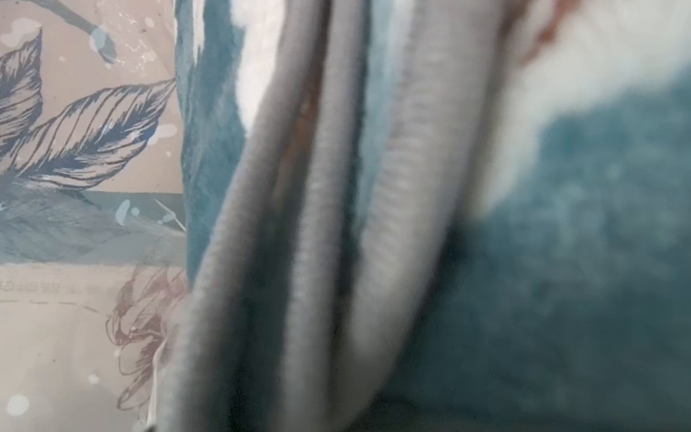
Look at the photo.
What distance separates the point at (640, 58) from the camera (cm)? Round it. 5 centimeters.
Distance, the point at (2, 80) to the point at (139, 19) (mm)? 169 millimeters.
